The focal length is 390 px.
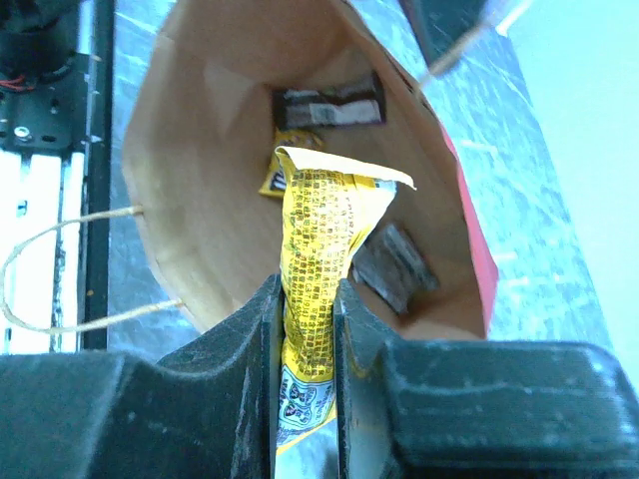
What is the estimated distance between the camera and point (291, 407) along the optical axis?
13.2 cm

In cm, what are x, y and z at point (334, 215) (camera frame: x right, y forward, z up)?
(0.2, 12.4, 0.7)

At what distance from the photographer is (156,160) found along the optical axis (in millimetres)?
296

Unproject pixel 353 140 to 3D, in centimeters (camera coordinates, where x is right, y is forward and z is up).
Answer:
(3.2, 47.3, 11.6)

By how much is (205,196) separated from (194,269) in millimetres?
76

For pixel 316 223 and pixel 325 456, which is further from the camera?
pixel 325 456

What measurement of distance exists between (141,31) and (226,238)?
27.7cm

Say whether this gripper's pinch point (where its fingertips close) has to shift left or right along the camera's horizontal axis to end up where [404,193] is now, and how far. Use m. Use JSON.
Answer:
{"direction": "right", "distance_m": 0.095}

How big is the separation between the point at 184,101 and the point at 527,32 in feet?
2.425

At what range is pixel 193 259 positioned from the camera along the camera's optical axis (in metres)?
0.296

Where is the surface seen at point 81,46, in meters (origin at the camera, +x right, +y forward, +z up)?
(-0.253, 0.400, 0.196)

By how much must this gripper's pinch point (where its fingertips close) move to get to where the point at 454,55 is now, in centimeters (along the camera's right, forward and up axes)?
(6.2, 3.1, 10.1)

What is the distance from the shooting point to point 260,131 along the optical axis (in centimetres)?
43.1

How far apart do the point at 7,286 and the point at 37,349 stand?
56mm

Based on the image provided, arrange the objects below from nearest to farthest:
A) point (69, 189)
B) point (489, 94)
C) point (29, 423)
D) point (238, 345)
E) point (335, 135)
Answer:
point (29, 423)
point (238, 345)
point (69, 189)
point (335, 135)
point (489, 94)

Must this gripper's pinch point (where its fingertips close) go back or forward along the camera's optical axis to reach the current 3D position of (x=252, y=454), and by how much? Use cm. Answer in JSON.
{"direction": "back", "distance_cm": 7.5}

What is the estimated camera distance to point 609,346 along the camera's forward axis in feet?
2.002

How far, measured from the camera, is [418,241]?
18.41 inches

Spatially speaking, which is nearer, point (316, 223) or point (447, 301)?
point (316, 223)

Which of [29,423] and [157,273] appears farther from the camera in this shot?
[157,273]

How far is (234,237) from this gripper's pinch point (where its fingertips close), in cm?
21.2

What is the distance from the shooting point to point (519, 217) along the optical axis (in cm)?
61.5

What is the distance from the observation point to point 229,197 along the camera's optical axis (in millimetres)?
365

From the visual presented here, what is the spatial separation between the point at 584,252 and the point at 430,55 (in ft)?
2.060

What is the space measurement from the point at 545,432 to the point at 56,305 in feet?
1.250

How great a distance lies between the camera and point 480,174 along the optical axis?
60.8 cm

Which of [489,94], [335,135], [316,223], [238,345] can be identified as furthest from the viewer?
[489,94]
